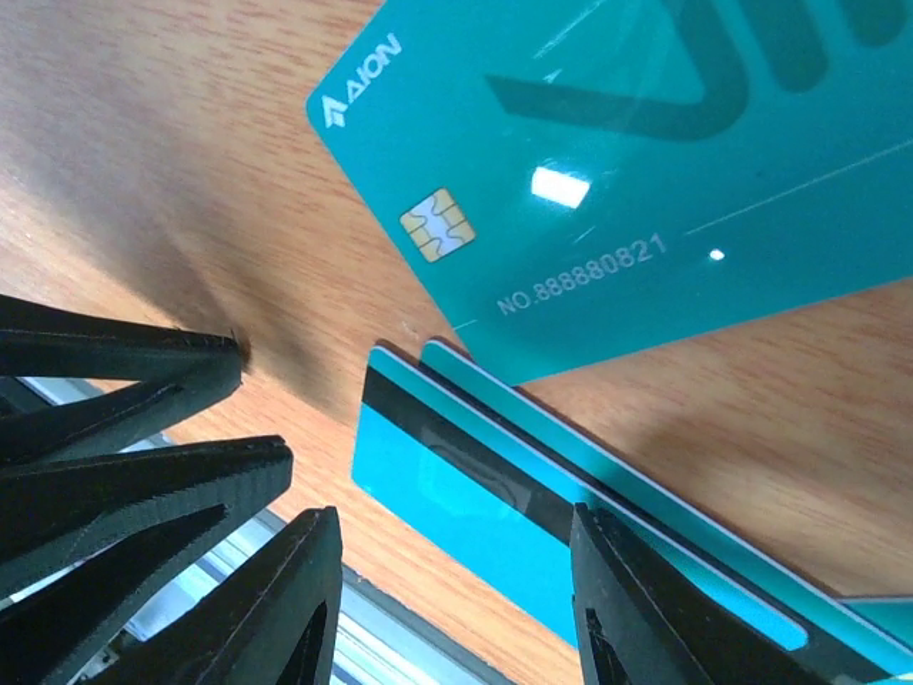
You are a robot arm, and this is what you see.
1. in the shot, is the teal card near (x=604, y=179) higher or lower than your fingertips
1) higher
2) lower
1
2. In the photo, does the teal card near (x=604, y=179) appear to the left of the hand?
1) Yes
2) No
2
